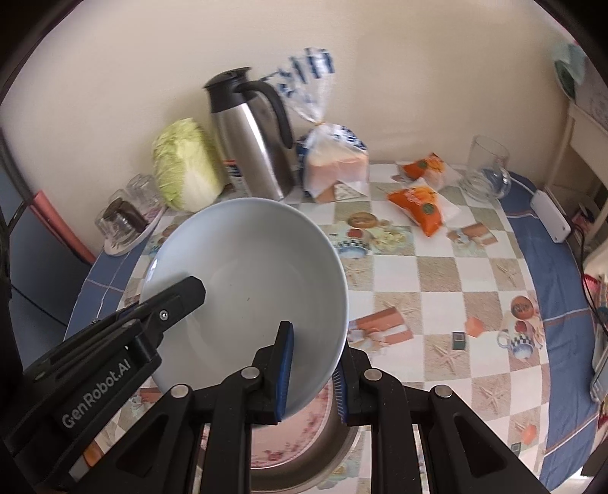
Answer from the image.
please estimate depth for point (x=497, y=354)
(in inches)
8.6 in
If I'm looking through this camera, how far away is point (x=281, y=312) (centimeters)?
12.7 cm
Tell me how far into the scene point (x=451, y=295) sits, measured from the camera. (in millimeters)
282 mm
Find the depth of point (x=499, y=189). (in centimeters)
31.8 cm
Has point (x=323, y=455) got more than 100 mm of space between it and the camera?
Yes
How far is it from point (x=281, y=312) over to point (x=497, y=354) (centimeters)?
29.8 cm
